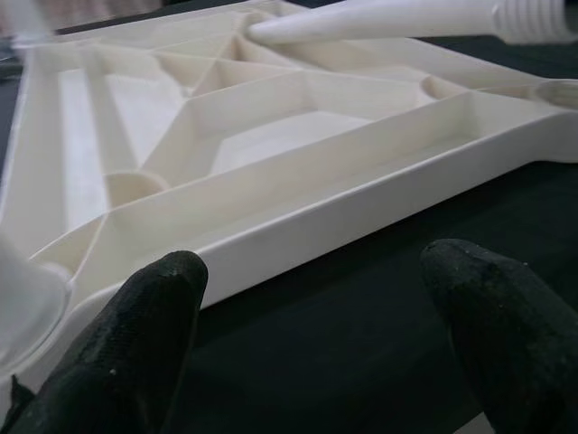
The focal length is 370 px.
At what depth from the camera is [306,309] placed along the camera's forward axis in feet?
0.499

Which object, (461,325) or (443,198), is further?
(443,198)

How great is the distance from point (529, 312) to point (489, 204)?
0.426ft

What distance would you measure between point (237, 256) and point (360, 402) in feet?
0.221

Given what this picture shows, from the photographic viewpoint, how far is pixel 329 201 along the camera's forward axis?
13.8 cm

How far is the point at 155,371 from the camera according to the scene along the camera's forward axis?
2.63 inches

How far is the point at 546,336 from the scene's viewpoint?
6.0cm

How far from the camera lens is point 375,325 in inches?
5.76

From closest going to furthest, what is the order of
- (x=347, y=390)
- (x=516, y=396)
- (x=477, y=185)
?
(x=516, y=396)
(x=347, y=390)
(x=477, y=185)

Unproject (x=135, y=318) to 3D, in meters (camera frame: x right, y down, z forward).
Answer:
(-0.029, 0.019, 0.067)

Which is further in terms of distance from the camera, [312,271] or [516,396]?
[312,271]

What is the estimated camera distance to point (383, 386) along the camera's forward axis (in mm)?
132

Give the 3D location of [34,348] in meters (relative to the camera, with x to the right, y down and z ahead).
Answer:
(-0.072, 0.037, 0.102)

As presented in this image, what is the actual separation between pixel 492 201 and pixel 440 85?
72 millimetres

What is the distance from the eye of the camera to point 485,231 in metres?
0.170

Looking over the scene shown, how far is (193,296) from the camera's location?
0.086m

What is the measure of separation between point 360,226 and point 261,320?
0.184ft

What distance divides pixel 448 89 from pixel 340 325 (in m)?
0.143

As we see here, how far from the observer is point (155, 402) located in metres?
0.065

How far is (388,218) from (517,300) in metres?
0.092

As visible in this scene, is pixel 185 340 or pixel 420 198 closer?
pixel 185 340

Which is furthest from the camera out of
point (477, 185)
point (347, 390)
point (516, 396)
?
point (477, 185)

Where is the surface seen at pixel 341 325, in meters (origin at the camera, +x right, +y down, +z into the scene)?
(0.020, 0.044, 0.147)
